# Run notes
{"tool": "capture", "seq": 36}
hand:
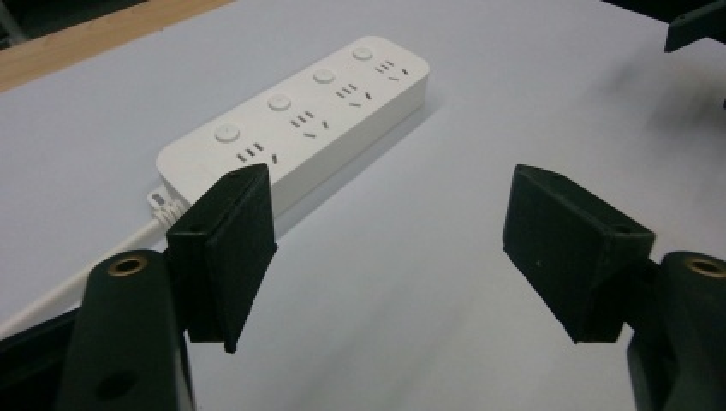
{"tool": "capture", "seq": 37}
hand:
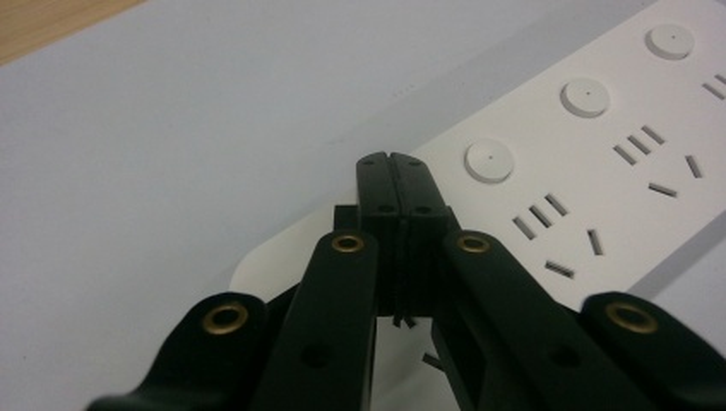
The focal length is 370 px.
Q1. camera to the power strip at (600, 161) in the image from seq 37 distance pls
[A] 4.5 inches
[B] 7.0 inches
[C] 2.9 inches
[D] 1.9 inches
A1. A

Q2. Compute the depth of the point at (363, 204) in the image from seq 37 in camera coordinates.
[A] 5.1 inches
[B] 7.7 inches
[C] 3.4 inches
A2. C

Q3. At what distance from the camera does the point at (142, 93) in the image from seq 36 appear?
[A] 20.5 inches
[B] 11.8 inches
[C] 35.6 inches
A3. B

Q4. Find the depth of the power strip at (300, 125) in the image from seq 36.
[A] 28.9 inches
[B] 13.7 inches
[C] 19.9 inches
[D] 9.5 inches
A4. D

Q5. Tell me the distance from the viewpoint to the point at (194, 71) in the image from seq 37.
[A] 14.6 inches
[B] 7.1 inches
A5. B

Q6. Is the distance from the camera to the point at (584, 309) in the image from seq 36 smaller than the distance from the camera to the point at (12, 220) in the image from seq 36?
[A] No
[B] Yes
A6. B

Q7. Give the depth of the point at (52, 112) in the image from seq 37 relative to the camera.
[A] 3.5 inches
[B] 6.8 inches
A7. B

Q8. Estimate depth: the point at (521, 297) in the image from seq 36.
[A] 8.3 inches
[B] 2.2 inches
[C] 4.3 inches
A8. A

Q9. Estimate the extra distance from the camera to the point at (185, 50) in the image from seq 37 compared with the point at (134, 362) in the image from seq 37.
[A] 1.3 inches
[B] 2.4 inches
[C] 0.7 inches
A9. B

